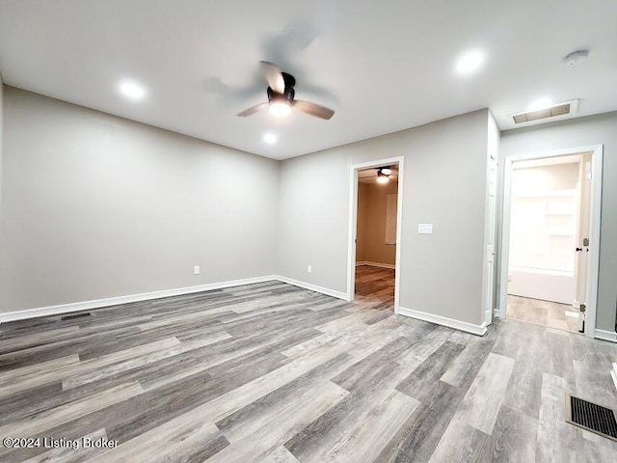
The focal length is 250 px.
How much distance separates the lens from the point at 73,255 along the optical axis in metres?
3.30

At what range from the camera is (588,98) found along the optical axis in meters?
2.66

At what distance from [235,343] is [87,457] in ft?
4.43

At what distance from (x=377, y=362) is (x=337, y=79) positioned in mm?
2757

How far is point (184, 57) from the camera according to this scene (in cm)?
224

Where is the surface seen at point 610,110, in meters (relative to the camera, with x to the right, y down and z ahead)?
(3.47, -1.39, 2.88)

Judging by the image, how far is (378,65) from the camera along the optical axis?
2.27 meters

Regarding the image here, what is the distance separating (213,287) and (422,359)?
12.0 feet

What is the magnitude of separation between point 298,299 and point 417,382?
2.43m

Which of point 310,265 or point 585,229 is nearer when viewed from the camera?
point 585,229

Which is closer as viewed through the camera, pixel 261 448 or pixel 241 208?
pixel 261 448

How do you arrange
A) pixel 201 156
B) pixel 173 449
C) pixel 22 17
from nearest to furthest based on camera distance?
pixel 173 449
pixel 22 17
pixel 201 156

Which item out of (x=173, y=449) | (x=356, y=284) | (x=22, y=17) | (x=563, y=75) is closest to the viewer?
(x=173, y=449)

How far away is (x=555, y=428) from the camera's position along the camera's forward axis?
1.58m

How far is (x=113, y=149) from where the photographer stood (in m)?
3.58

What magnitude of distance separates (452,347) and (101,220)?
469 centimetres

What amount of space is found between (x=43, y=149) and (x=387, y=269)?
7.54 meters

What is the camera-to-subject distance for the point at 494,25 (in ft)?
5.79

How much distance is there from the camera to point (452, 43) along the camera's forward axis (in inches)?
77.2

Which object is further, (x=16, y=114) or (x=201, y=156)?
(x=201, y=156)

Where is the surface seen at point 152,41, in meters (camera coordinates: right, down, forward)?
(-1.28, -1.56, 2.06)

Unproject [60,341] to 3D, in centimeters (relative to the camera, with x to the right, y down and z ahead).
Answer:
(-247, 110, 249)

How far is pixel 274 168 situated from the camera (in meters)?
5.59
